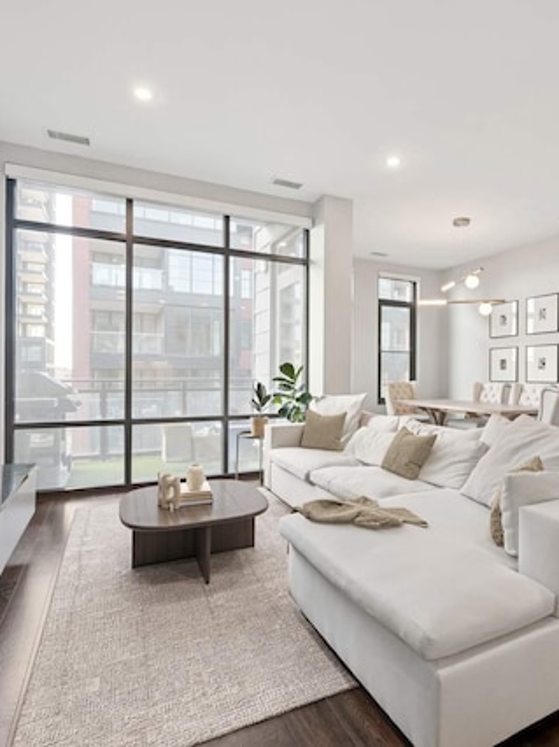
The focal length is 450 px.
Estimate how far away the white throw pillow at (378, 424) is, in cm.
396.6
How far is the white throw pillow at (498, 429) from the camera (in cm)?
287.3
